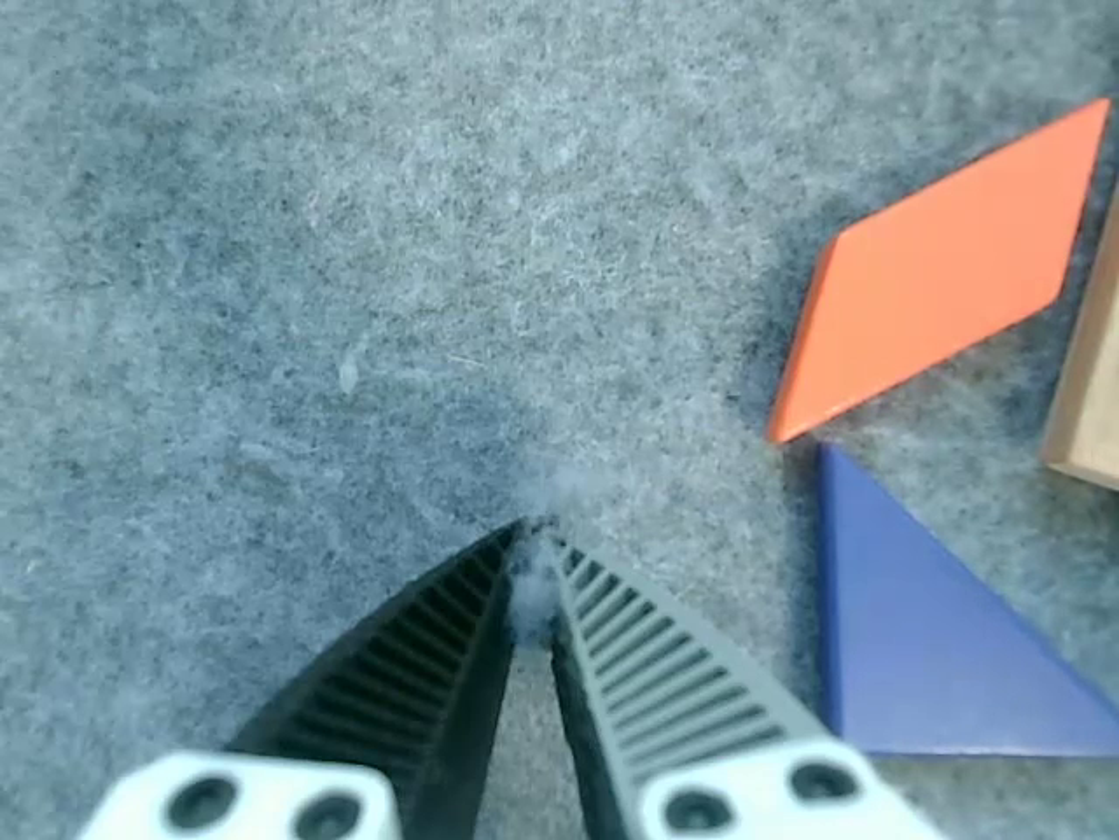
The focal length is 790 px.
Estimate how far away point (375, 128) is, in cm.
13.9
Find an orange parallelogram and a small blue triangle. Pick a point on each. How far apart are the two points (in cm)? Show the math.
Orange parallelogram: at (966, 258), depth ≈ 12.1 cm
Small blue triangle: at (934, 669), depth ≈ 11.7 cm
Gap in the image plane ≈ 6.2 cm
Depth gap = 12.1 - 11.7 = 0.4 cm
Distance = √(gap in the image plane² + depth gap²) = √(6.2² + 0.4²) = 6.2 cm
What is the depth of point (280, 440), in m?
0.136
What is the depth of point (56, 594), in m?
0.137
